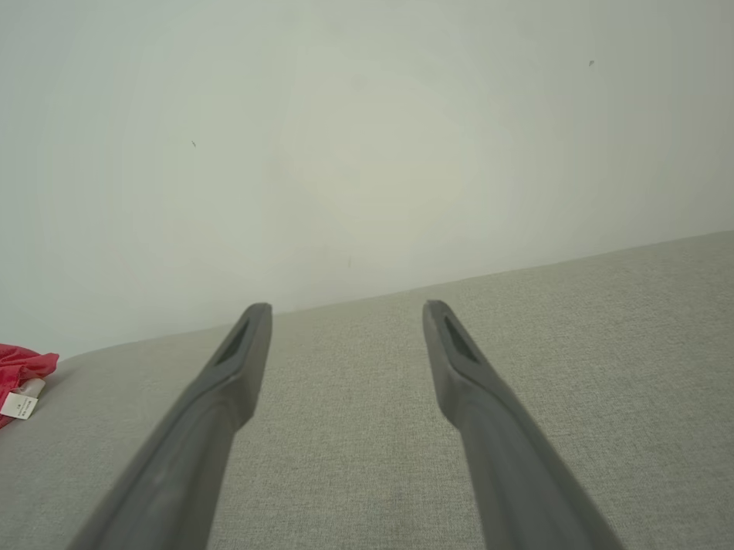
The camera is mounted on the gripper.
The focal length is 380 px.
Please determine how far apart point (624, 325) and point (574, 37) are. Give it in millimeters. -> 383
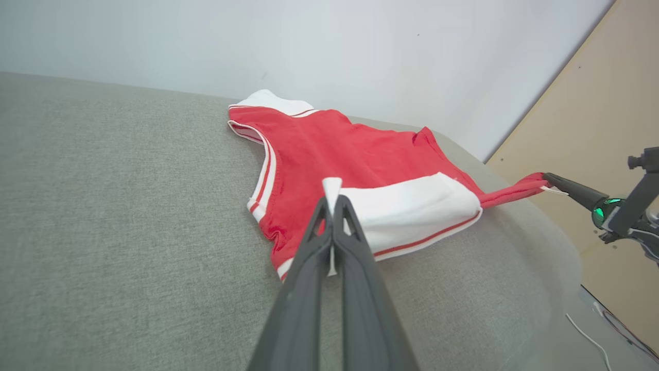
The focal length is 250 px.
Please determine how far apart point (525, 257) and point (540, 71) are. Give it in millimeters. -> 1182
